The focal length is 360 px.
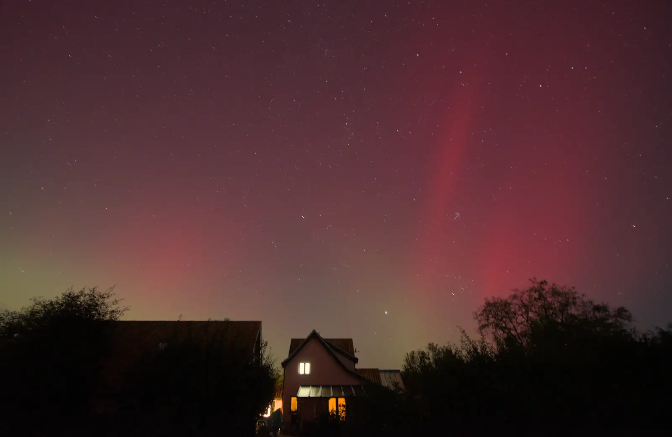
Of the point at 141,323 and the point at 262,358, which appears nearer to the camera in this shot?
the point at 262,358

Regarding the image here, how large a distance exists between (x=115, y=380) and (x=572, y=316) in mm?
42537

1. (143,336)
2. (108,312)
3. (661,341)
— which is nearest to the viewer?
(661,341)

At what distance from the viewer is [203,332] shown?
23609mm

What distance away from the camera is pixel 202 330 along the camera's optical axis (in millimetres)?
27703

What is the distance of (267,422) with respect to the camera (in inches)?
1528

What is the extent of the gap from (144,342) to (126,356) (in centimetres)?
248

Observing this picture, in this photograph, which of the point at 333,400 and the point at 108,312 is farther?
the point at 333,400

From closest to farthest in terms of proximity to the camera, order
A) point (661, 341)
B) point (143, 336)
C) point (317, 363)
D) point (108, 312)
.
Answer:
1. point (661, 341)
2. point (108, 312)
3. point (143, 336)
4. point (317, 363)

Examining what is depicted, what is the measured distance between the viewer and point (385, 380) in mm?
50906

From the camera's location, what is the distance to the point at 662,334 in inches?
752

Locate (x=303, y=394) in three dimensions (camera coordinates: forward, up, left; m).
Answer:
(37.72, -18.24, 3.33)

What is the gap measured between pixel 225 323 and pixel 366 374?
2548 centimetres

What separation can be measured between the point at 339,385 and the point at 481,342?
86.7 ft

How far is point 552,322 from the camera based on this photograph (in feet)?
97.9

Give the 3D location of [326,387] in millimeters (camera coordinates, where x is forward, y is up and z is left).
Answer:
(40344, -18720, 1094)

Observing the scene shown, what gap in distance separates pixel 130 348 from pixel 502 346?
28663 mm

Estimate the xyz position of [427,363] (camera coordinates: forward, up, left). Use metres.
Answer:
(19.95, -7.97, -5.03)

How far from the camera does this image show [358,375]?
41.9m

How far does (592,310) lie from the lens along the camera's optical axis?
39.2 metres

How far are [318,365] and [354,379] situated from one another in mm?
4527

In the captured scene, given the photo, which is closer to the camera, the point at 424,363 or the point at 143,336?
the point at 424,363

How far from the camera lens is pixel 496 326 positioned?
1708 inches
